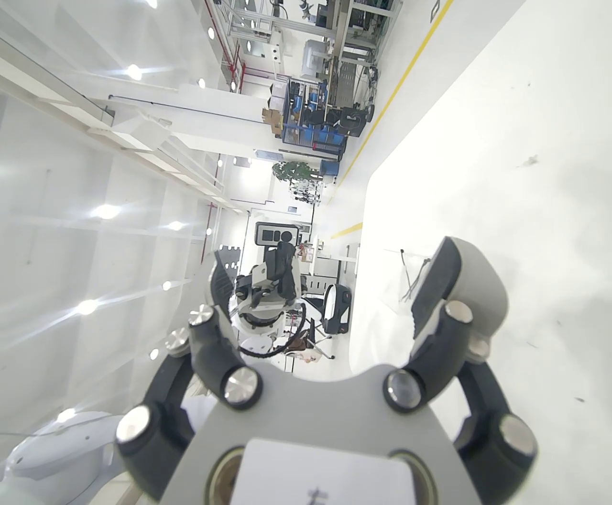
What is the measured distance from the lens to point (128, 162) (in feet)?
23.453

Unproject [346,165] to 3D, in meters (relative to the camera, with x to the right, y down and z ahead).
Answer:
(0.529, -1.672, 5.037)

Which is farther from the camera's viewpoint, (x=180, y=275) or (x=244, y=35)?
(x=180, y=275)

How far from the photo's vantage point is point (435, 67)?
1.707m

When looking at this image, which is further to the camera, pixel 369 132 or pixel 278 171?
pixel 278 171

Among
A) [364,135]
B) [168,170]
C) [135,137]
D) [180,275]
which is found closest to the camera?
[364,135]

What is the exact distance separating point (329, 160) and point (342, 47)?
288.0 cm

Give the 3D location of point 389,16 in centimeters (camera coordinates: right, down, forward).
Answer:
(86.1, -290.2, 280.5)

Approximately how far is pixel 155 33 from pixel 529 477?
11.408 metres

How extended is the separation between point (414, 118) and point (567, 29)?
209.2 cm

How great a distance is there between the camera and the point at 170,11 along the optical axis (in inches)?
291.11

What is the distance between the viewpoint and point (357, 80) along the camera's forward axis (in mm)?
4412

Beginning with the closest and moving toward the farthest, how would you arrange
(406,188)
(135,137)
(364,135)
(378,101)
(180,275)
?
(406,188)
(378,101)
(364,135)
(135,137)
(180,275)

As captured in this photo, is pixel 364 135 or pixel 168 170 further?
pixel 168 170

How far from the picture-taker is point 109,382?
6.361 metres

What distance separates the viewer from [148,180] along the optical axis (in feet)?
25.962

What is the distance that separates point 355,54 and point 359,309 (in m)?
4.766

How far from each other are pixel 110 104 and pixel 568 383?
847.9cm

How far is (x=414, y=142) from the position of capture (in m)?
0.430

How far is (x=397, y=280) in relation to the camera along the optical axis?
0.416m

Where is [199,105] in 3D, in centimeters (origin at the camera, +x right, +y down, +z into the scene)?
(-337.5, -352.4, 572.5)

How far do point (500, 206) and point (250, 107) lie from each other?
688.4 centimetres

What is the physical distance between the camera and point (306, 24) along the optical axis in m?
3.613
